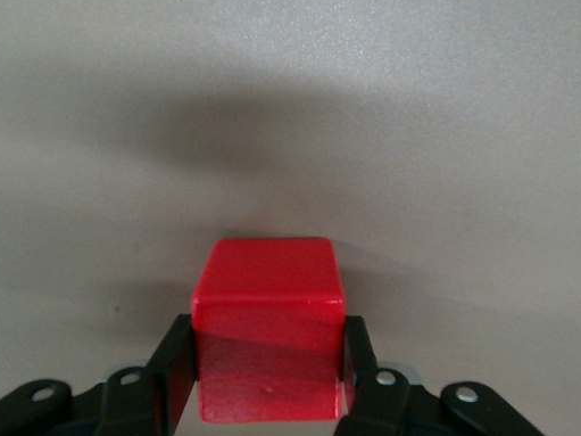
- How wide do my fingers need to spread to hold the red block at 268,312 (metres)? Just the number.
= 0.048
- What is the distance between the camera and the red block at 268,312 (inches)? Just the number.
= 5.6
